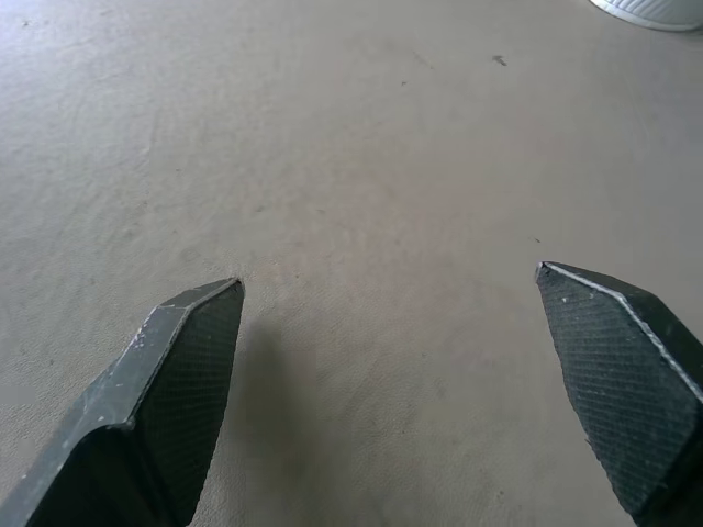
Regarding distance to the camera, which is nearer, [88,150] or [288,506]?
[288,506]

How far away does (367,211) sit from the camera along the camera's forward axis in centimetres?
13.4

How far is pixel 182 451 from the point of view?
0.221 feet

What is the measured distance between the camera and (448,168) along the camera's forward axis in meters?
0.15

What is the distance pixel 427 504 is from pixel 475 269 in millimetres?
65

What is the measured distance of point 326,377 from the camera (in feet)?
0.34

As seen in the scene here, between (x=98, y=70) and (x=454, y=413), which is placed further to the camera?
(x=98, y=70)

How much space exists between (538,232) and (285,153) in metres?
0.09

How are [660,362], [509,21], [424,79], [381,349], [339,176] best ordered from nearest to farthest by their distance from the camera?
[660,362] → [381,349] → [339,176] → [424,79] → [509,21]

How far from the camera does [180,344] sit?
69 mm

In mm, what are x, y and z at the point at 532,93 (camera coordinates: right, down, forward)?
(80, -77, 189)

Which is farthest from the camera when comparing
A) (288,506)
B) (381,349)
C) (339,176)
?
(339,176)

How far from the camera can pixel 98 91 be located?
0.14m

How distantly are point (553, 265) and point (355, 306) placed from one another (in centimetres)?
5.0

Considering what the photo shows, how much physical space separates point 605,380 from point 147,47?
18.0 centimetres

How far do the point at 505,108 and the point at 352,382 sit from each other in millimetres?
137

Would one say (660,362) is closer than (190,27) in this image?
Yes

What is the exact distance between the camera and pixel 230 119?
0.477ft

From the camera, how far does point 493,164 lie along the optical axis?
15.7 cm

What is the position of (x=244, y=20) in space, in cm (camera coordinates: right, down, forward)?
(-4.6, -10.4, 18.0)

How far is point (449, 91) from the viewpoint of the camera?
0.585 ft

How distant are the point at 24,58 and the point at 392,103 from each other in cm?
13.1

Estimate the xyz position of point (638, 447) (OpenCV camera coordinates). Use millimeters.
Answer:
(45, 28, 66)
